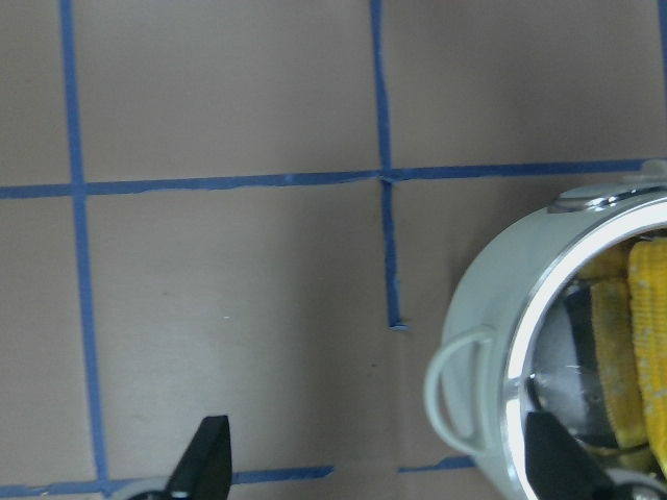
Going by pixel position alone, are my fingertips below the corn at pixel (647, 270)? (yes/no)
Yes

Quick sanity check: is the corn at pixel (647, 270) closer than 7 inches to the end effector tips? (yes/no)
No

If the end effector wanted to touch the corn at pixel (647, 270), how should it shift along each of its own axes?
Right: 7.5 inches, then up: 1.1 inches, then forward: 6.4 inches

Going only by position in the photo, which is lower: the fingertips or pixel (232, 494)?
Pixel (232, 494)

